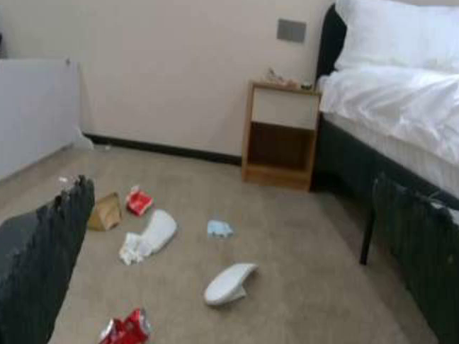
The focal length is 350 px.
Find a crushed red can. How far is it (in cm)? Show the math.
Pixel: (128, 334)
Opposite edges: (99, 341), (149, 324)
Span in pixels = √((149 - 99)² + (341 - 324)²) = 53 px
Real span ≈ 11.5 cm
Depth = focal length × real span / span in pixels = 350 × 11.5 / 53 = 75.9 cm
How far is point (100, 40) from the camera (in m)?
2.227
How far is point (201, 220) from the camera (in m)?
1.496
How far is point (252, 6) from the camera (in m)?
2.151
